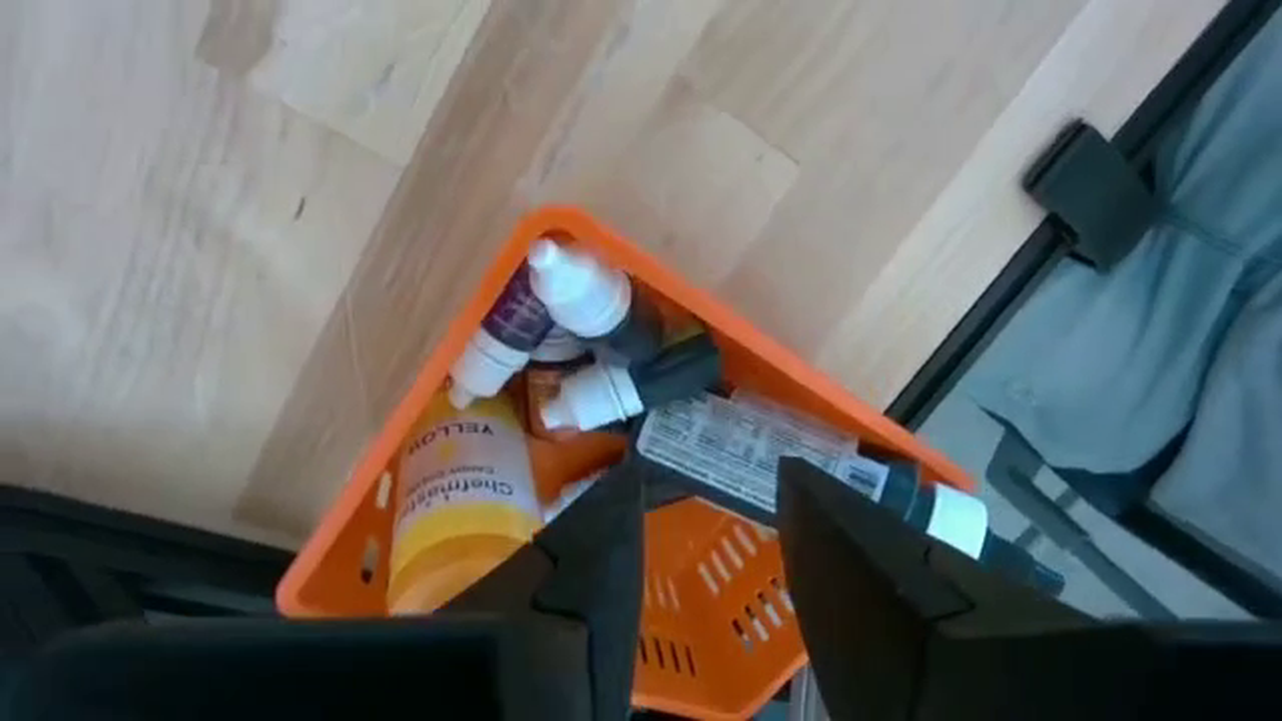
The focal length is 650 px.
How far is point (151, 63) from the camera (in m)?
0.136
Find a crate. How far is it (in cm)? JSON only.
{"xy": [718, 643], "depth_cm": 22.1}
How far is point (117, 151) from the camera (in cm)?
14.2
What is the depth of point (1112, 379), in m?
0.590
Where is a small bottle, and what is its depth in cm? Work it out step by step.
Pixel: (589, 299)
Edge pixels: (569, 332), (615, 271)
Apparent size = sqrt((615 - 569)**2 + (332 - 271)**2) = 76 px
True size ~ 1.6 cm
Distance from the camera = focal length * true size / apparent size = 650 * 1.6 / 76 = 13.7 cm
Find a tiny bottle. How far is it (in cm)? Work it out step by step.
Pixel: (607, 393)
Edge pixels: (542, 412), (720, 356)
Apparent size = sqrt((720 - 542)**2 + (412 - 356)**2) = 187 px
True size ~ 4.8 cm
Distance from the camera = focal length * true size / apparent size = 650 * 4.8 / 187 = 16.7 cm
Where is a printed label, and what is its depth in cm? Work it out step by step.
Pixel: (718, 439)
Edge pixels: (744, 499), (782, 413)
Apparent size = sqrt((782 - 744)**2 + (499 - 413)**2) = 94 px
True size ~ 2.5 cm
Distance from the camera = focal length * true size / apparent size = 650 * 2.5 / 94 = 17.3 cm
